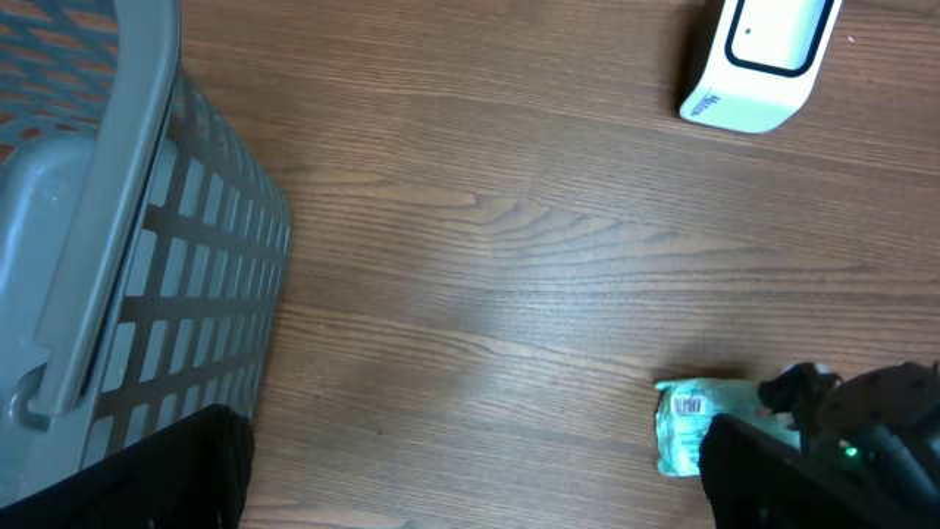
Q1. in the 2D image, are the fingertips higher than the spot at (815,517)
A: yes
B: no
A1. A: yes

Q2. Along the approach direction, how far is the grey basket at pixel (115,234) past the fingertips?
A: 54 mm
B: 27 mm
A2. A: 54 mm

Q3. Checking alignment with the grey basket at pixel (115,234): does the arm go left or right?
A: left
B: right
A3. A: left

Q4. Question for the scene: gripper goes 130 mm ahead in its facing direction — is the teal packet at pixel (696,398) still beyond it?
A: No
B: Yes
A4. B: Yes

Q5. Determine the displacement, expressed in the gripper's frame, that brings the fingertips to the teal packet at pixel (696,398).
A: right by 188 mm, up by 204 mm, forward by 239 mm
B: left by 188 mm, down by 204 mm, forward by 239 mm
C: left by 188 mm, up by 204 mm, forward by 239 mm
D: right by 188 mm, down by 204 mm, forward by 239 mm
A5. D: right by 188 mm, down by 204 mm, forward by 239 mm

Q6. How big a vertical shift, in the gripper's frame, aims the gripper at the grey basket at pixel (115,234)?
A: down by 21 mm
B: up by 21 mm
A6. B: up by 21 mm

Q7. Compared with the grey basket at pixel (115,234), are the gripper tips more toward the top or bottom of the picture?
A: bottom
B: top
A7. A: bottom

